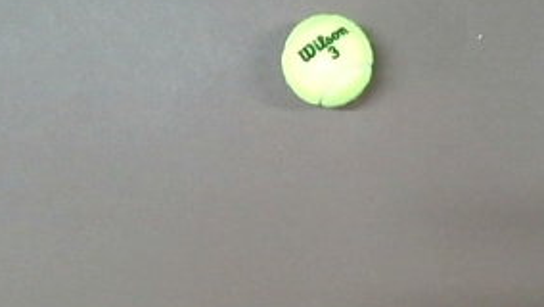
1. I'm about to grab the tennis ball at x=328, y=50. How wide is it? Round it.
3 in
2. Depth reading at the tennis ball at x=328, y=50?
A. 6 in
B. 21 in
C. 14 in
D. 9 in
B
